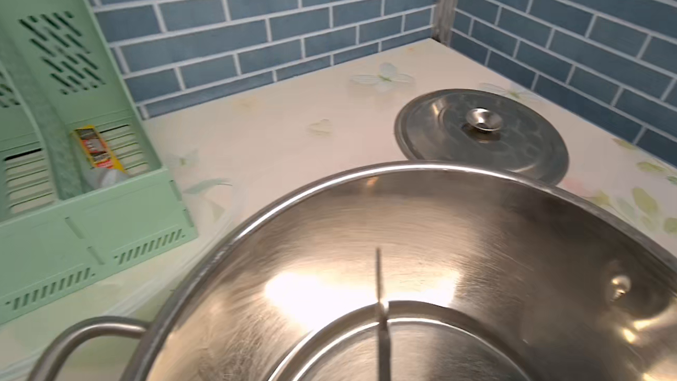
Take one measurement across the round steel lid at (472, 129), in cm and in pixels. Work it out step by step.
Actual span: about 25.8 cm
Edge pixels: (397, 116), (566, 146)
Span in pixels = sqrt((566 - 397)^2 + (146 - 116)^2) = 172 px
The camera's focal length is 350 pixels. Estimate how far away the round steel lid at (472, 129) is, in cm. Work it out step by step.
Distance from the camera = focal length * actual span / span in pixels = 350 * 25.8 / 172 = 52.5 cm
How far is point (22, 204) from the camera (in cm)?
38.4
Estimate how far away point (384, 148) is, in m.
0.506
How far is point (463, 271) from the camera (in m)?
0.225
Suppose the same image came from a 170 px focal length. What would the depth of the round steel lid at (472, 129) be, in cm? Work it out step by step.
Distance from the camera = focal length * actual span / span in pixels = 170 * 25.8 / 172 = 25.5 cm
